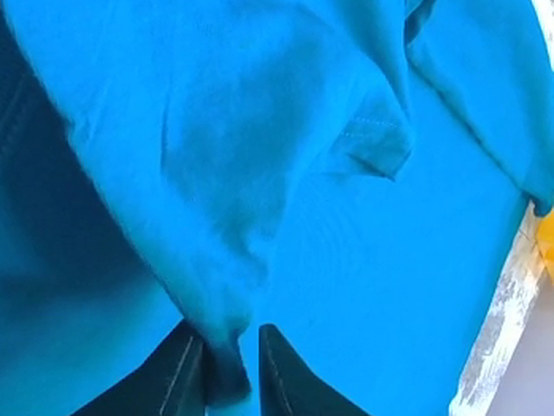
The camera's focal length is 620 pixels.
Q1. Between the spot at pixel (x=238, y=250) and the spot at pixel (x=456, y=3), what's closest to the camera?
A1. spot at pixel (x=238, y=250)

Q2. Out of the spot at pixel (x=30, y=288) and the spot at pixel (x=353, y=253), which one is the farther away?
A2. spot at pixel (x=353, y=253)

Q3. Q: distance between the spot at pixel (x=303, y=297) and the spot at pixel (x=30, y=288)? Measure in centimeters. Digits only.
A3. 13.6

Q4. Answer this for the image: the spot at pixel (x=76, y=288) closer to the camera than the spot at pixel (x=303, y=297)?
A4. yes

